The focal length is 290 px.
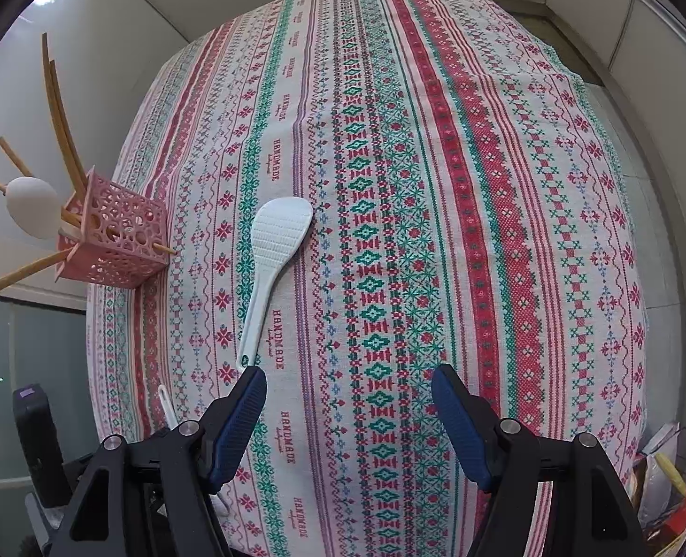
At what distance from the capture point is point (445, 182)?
179mm

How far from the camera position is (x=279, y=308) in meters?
0.199

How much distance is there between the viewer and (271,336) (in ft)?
0.645

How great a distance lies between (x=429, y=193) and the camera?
18.0 cm

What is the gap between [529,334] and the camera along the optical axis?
14.8 cm

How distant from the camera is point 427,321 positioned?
169 mm

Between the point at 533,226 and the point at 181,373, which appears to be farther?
the point at 181,373

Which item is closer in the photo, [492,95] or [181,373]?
[492,95]

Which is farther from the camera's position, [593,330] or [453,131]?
[453,131]

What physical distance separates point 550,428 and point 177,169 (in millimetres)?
406

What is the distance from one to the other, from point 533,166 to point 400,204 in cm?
10.4

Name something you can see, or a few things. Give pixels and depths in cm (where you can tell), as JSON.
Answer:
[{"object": "pink basket", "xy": [114, 241], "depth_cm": 17.9}, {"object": "white spoon", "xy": [32, 207]}, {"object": "table", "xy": [443, 199], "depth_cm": 17.8}]

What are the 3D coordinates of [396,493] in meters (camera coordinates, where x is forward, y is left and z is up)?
(0.152, -0.035, -0.144)

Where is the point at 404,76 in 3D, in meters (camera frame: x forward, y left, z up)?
(0.209, -0.054, 0.182)

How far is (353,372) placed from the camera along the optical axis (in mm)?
176

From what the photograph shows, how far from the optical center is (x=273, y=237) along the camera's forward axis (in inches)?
7.79

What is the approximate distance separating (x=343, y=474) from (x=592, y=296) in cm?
20.7

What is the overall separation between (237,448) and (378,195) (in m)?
0.171
